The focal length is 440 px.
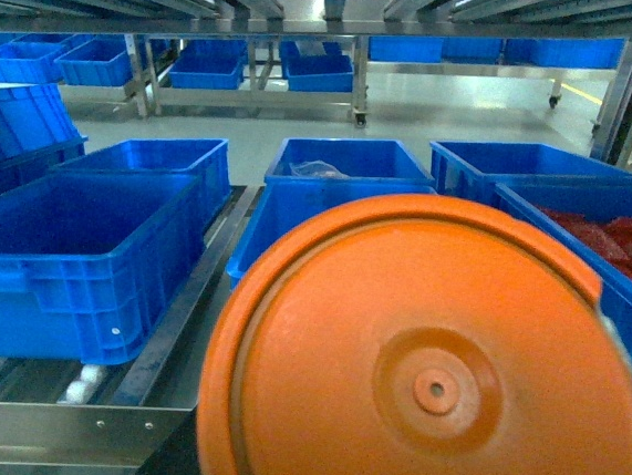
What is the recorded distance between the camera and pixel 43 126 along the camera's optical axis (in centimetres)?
118.1

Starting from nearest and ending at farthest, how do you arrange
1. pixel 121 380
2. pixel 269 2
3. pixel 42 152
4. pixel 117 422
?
pixel 117 422, pixel 121 380, pixel 269 2, pixel 42 152

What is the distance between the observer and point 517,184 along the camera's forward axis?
0.921m

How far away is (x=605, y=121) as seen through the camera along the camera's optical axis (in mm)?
1071

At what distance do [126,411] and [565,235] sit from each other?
0.639 metres

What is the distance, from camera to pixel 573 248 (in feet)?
1.998

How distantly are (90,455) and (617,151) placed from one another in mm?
1260

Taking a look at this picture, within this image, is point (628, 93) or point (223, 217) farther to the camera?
point (223, 217)

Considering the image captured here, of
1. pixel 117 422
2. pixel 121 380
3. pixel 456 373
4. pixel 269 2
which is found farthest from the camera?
pixel 269 2

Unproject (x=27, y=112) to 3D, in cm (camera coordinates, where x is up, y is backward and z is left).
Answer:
(32.1, -113.5, 74.1)

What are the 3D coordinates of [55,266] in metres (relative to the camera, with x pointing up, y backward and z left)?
(-0.035, -0.535, 0.315)

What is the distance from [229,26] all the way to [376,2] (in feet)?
1.247

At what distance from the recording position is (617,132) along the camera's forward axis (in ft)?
3.460

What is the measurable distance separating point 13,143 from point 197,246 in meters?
0.554

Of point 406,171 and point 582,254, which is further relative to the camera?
point 406,171

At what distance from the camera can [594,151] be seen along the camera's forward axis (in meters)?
1.227

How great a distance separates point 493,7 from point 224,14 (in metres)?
0.657

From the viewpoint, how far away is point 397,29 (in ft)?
3.707

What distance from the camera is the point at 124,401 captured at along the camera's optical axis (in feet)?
1.697

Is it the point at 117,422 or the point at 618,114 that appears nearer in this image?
the point at 117,422

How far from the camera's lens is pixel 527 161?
1.363 meters

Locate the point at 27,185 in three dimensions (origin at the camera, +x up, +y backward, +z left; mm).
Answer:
(99, -836, 546)
